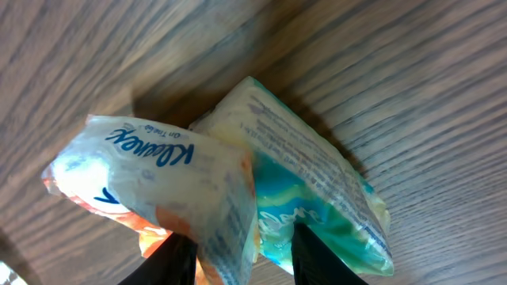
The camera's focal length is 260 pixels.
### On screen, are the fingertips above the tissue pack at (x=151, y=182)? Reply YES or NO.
NO.

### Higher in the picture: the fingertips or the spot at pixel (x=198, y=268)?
The fingertips.

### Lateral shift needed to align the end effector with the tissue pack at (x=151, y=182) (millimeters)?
29 left

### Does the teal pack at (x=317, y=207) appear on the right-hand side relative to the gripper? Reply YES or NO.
YES.

